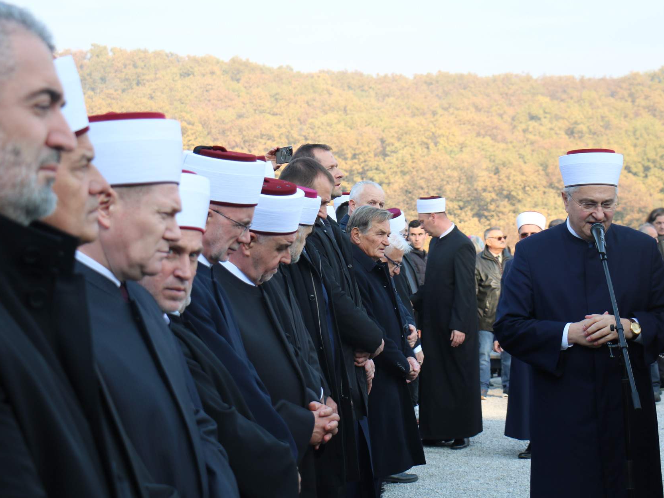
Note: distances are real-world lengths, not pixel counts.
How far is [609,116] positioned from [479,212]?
1803 centimetres

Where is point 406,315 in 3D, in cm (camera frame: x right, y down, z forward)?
(61, 55, 702)

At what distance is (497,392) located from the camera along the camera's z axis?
11.3m

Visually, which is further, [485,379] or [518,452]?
[485,379]

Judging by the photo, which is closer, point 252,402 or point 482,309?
point 252,402

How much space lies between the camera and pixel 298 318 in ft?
12.9

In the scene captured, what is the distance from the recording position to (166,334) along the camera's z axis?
2.27 m

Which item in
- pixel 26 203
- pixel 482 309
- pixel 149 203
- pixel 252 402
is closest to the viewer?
pixel 26 203

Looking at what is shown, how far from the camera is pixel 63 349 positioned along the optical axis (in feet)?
4.52

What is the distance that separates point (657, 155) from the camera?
5305 centimetres

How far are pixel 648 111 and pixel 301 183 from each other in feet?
200

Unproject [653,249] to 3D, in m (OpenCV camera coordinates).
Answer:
(1.63, 0.00, 4.30)

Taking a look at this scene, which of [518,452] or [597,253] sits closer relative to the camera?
[597,253]

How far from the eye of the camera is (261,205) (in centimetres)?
360

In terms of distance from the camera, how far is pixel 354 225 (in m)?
6.13

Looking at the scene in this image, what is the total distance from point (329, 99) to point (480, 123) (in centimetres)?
1092

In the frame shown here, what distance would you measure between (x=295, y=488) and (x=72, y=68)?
1612mm

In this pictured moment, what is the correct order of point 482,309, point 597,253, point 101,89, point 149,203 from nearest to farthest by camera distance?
1. point 149,203
2. point 597,253
3. point 482,309
4. point 101,89

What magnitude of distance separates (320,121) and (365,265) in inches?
2028

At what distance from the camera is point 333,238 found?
5343 mm

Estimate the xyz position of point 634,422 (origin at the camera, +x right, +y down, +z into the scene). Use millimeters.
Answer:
(1471, 845, 4133)

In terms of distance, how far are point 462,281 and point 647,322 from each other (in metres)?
3.99

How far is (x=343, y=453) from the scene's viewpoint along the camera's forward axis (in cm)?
438
